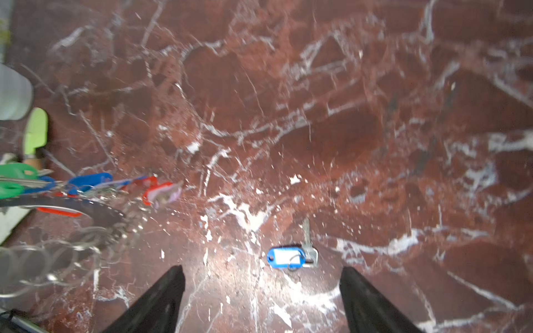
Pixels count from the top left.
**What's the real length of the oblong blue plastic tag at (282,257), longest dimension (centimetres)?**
Around 4.9 cm long.

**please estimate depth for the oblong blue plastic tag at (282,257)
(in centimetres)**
I'd say 23.5 cm.

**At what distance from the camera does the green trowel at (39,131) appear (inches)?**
About 14.6 in.

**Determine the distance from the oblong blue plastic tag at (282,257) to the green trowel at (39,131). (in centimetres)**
Roughly 51.3 cm in a straight line.

